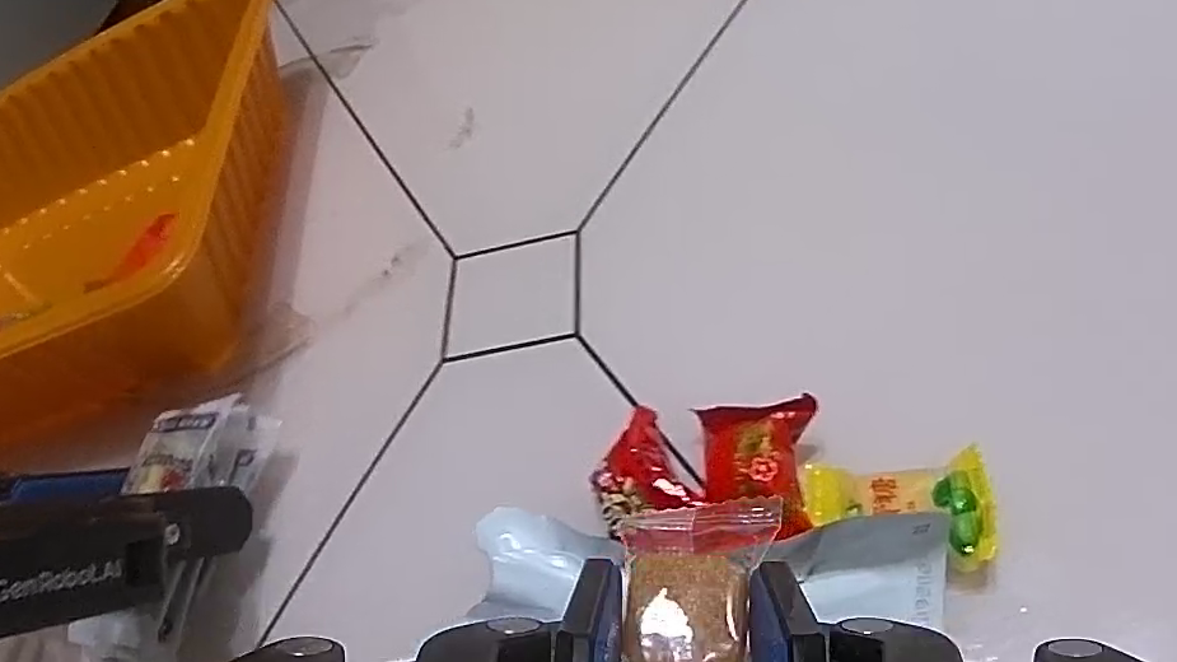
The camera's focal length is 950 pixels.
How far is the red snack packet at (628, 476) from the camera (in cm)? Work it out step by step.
Actual size ≈ 2.1 cm
Endpoints: (595, 495), (670, 454)
Apparent size = √((670 − 595)² + (495 − 454)²) = 85 px
Distance from the camera = focal length × actual size ÷ apparent size = 950 × 2.1 ÷ 85 = 23.5 cm
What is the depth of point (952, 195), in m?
0.294
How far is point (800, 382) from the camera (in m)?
0.264
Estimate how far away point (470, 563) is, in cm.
25.1
